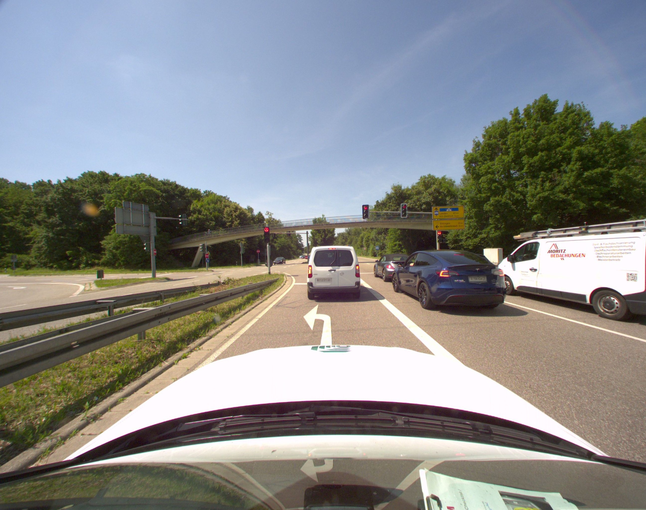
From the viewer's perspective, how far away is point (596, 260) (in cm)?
560

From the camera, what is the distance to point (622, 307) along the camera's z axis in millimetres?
5090

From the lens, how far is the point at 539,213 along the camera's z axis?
19.2 m

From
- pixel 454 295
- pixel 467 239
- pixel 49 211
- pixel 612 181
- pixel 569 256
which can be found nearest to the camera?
pixel 454 295

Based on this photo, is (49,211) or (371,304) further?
(49,211)

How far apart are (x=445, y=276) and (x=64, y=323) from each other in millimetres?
9829

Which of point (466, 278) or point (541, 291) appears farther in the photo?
point (541, 291)

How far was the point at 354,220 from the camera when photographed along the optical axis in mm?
37267

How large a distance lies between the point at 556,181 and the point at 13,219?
95.0 meters

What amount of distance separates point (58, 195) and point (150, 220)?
150 ft

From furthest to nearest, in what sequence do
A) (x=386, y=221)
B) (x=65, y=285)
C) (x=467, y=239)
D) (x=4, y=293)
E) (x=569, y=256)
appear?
(x=386, y=221)
(x=467, y=239)
(x=65, y=285)
(x=4, y=293)
(x=569, y=256)

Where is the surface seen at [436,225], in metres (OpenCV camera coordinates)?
(10.63, -2.71, 23.53)

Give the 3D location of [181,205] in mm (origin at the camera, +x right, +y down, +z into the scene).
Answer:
(-32160, -10553, 53170)

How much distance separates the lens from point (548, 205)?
1804 cm

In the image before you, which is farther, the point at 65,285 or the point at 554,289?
the point at 65,285

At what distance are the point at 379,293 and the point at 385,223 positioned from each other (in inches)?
1146

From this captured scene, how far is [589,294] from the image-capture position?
5789mm

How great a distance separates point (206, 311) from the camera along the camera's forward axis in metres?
5.87

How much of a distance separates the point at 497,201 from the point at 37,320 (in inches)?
1064

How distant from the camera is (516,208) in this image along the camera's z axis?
814 inches

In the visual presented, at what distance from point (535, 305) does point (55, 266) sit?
7035cm

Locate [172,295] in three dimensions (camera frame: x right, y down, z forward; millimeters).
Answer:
(-5471, 1461, 8535)

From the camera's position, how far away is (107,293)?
1295 cm
